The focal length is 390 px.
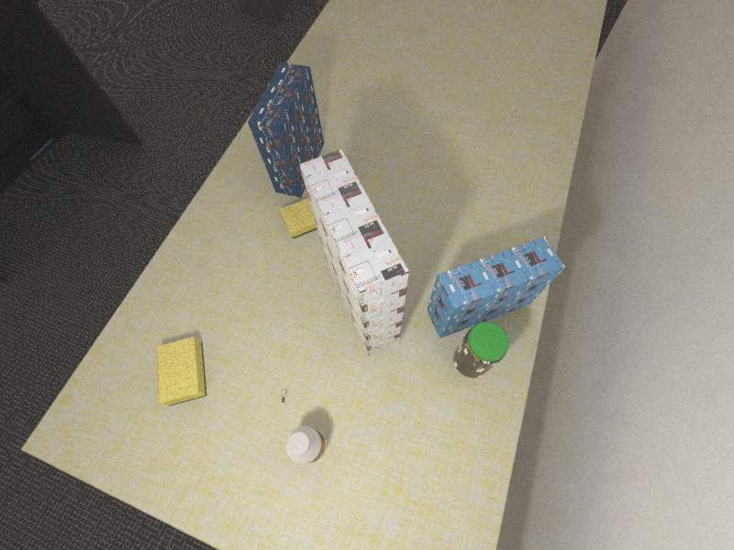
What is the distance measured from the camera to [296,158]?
0.79 metres

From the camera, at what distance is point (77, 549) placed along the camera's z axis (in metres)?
1.14

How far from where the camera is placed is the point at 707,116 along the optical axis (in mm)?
634

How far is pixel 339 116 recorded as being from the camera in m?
0.96

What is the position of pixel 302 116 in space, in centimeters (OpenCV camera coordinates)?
(-12.7, -31.1, 76.4)

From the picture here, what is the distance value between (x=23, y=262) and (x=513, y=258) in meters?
1.87

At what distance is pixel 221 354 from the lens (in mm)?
716

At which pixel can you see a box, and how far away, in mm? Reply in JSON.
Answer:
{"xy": [287, 126], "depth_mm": 710}

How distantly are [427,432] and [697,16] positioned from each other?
0.99m

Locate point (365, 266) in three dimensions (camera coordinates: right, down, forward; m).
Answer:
(-0.002, -0.010, 0.444)

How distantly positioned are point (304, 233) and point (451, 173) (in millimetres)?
358

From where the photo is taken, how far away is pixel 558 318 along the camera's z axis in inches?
40.95

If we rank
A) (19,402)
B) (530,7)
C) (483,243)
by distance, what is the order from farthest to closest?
(19,402), (530,7), (483,243)

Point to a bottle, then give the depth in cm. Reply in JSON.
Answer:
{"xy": [305, 445], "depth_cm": 54.1}

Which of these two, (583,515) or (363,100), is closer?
(583,515)

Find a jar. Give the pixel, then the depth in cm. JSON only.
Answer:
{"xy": [481, 349], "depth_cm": 56.9}

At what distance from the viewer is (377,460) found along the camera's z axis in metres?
0.63

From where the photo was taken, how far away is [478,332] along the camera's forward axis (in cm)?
58.0

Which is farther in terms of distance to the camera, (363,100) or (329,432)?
(363,100)

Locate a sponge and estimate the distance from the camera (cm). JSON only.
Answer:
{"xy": [181, 371], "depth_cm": 66.8}

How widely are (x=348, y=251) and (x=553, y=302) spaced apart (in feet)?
2.90
